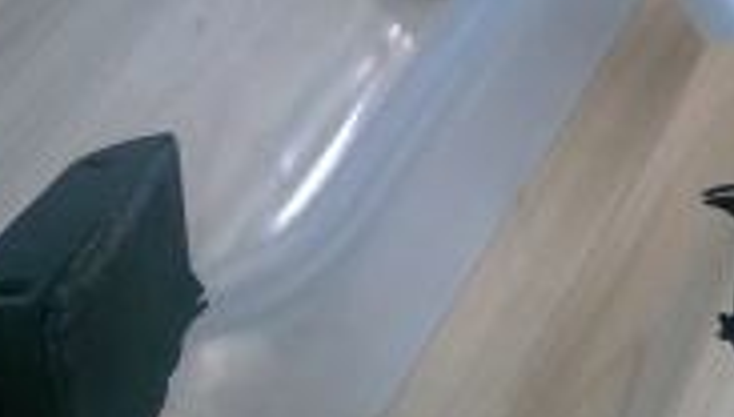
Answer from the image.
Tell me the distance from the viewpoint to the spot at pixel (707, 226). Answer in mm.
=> Roughly 221 millimetres from the viewpoint.
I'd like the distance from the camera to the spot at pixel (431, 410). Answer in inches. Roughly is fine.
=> I'd estimate 8 inches.
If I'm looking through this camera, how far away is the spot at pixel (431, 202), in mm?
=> The depth is 233 millimetres.
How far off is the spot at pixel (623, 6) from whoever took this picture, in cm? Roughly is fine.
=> About 26 centimetres from the camera.
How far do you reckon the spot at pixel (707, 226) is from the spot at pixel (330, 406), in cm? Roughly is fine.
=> Roughly 11 centimetres in a straight line.
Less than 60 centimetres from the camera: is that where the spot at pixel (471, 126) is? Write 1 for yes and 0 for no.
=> 1
